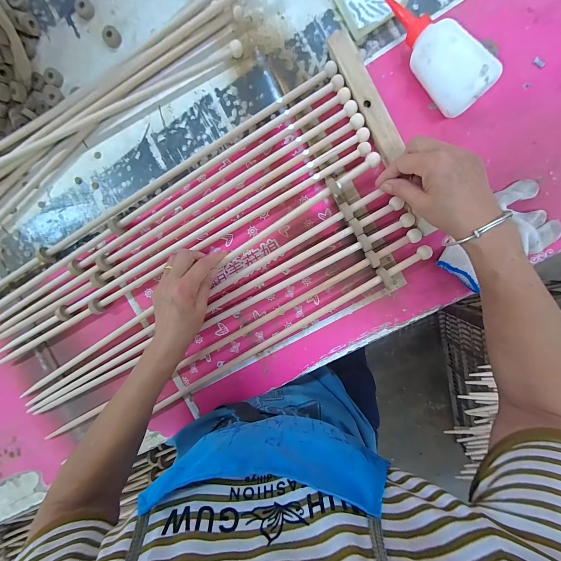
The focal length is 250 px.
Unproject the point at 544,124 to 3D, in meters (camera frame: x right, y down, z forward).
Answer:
(0.346, -0.205, 0.331)

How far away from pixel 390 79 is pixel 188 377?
1.774ft

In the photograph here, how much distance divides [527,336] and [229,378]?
38.5 cm

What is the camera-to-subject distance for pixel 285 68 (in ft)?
1.183

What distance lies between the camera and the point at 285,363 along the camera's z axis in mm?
404

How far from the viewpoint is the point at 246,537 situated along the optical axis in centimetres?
20.5

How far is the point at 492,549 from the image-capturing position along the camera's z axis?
0.590ft

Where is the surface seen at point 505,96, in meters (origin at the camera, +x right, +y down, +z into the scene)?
(0.293, -0.239, 0.329)

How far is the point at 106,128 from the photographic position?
39.2 cm

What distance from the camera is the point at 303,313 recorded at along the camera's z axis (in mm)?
393

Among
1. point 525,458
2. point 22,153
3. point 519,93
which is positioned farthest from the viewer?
point 22,153

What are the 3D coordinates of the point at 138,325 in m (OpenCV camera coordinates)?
(-0.235, 0.075, 0.418)

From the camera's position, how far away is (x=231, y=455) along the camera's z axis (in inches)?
9.29

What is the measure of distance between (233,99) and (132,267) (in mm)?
302

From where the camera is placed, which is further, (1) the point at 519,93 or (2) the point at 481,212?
(1) the point at 519,93

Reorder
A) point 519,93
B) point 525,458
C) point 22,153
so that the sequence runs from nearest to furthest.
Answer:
point 525,458 < point 519,93 < point 22,153

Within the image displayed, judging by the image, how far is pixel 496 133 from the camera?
1.106 ft

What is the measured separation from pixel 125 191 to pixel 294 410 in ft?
1.426

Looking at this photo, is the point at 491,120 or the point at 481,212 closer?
the point at 481,212

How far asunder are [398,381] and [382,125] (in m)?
0.993

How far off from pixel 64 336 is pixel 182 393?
22.7 centimetres

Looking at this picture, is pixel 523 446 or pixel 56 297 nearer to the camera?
pixel 523 446

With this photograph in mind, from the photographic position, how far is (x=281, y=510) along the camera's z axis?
0.729 feet
